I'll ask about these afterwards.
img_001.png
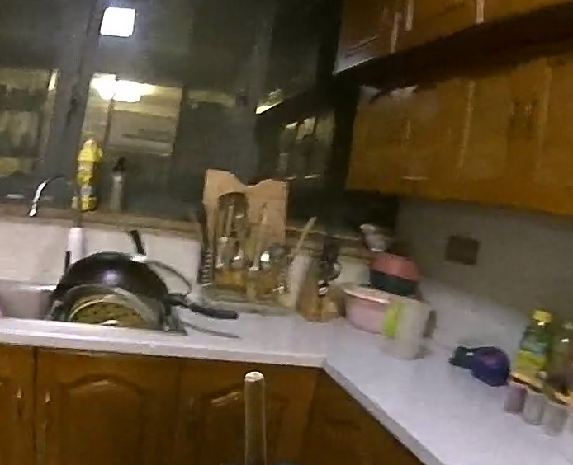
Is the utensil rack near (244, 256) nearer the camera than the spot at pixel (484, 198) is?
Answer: no
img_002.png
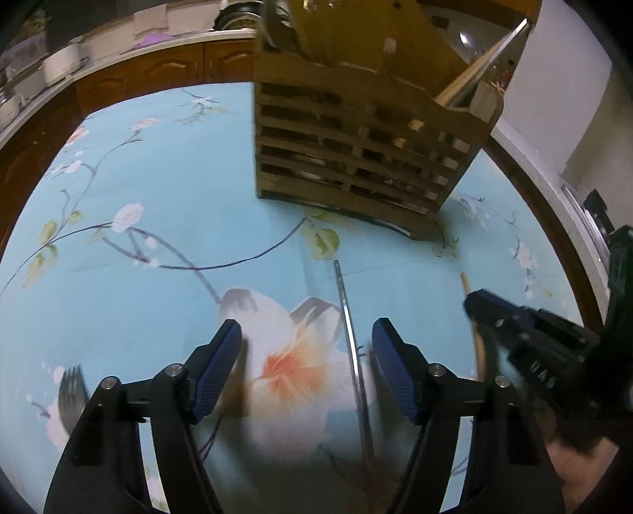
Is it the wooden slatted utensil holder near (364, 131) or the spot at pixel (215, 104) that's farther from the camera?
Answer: the spot at pixel (215, 104)
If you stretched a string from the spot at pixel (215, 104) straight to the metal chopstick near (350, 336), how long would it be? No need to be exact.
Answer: 0.3 metres
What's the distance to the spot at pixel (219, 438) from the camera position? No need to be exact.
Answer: 0.1 metres
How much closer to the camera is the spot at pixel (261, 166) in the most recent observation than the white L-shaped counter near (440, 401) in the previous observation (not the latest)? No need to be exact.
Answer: 0.9 metres
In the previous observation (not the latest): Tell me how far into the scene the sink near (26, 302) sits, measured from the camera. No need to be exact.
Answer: 1.4 metres
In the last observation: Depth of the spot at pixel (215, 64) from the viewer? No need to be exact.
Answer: 0.8 metres
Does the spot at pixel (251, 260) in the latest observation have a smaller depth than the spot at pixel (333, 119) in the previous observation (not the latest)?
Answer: yes
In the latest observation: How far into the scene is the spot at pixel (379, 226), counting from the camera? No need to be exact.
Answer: 0.2 metres
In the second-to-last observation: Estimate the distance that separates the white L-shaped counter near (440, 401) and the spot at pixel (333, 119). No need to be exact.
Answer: 1.3 metres
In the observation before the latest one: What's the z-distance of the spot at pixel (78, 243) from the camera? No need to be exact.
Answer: 1.4 metres
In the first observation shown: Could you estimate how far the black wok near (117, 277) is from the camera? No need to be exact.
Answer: 1.2 metres
